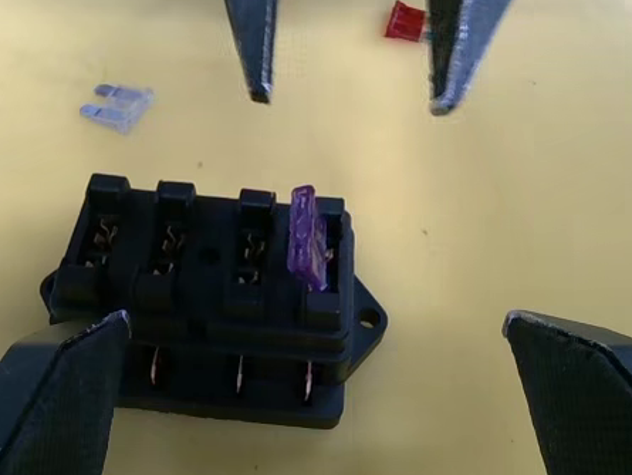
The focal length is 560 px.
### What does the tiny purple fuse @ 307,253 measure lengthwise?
~21 millimeters

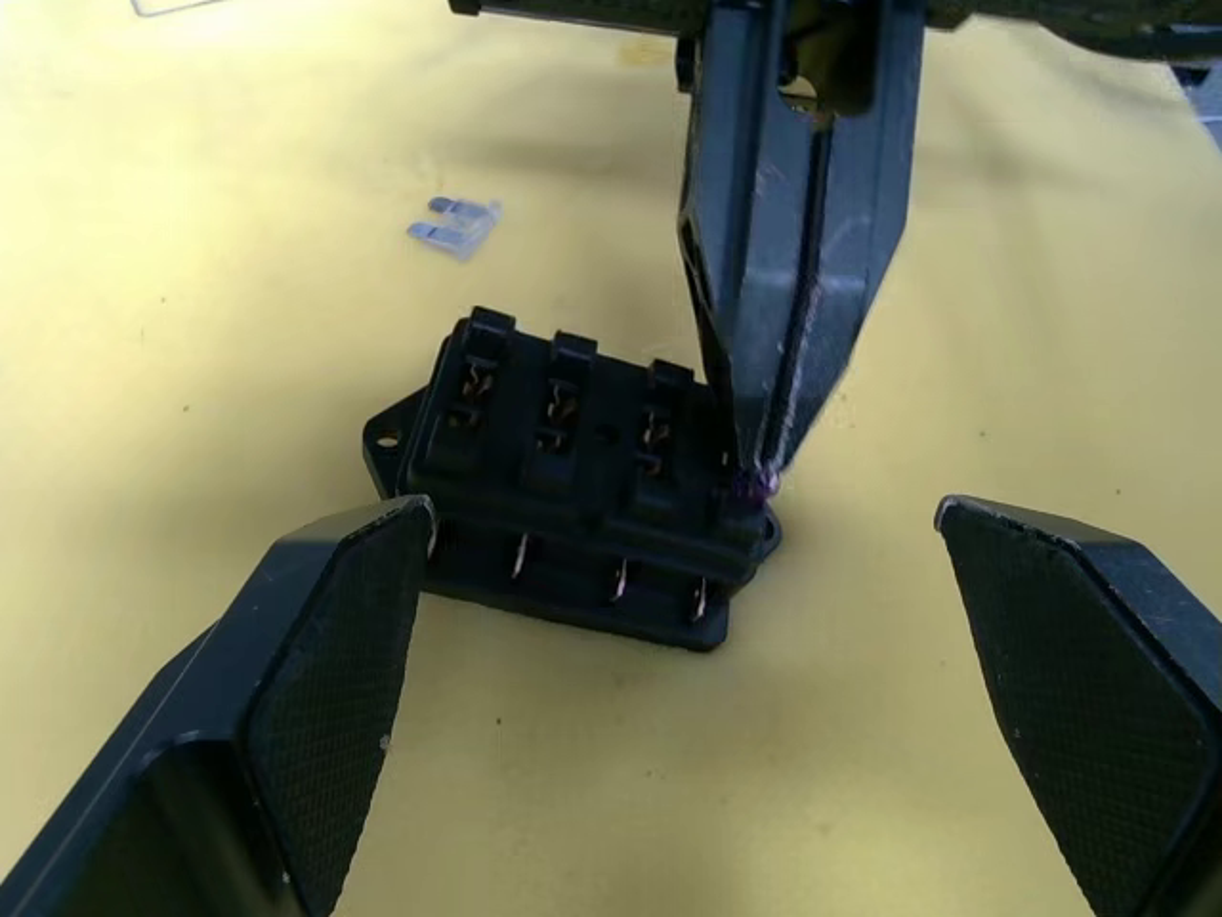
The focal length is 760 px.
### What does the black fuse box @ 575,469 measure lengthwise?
~79 millimeters

